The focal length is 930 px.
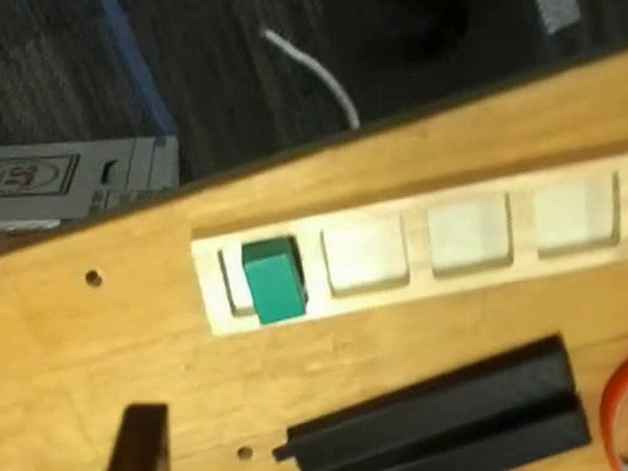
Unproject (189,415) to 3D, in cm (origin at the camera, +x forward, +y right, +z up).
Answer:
(50.0, -6.9, -9.9)

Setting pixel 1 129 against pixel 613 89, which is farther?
pixel 1 129

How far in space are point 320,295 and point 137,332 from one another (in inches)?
3.89

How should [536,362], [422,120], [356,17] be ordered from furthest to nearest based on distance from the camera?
[356,17]
[536,362]
[422,120]

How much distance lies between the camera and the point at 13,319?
47.1cm

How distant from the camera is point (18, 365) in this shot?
18.96 inches

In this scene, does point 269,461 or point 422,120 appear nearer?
point 422,120

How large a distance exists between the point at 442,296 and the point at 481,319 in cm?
2.5

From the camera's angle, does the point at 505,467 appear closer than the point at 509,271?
No

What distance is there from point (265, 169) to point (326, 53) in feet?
2.941

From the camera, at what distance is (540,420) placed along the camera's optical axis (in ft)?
1.634

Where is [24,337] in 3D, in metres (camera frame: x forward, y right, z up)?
(0.475, -0.152, -0.053)

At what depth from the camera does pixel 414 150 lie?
44.8 centimetres

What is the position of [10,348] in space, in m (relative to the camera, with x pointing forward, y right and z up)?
(0.477, -0.160, -0.060)

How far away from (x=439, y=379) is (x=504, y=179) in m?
0.116

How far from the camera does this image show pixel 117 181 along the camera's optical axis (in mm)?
1192

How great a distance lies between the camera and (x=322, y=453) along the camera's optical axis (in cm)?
50.1

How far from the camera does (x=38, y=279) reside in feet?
1.518

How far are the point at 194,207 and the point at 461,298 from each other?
5.69 inches

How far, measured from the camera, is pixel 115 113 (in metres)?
1.330

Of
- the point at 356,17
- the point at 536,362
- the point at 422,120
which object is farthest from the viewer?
the point at 356,17

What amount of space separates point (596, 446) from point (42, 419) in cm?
30.8

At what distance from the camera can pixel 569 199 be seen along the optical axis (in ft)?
1.507
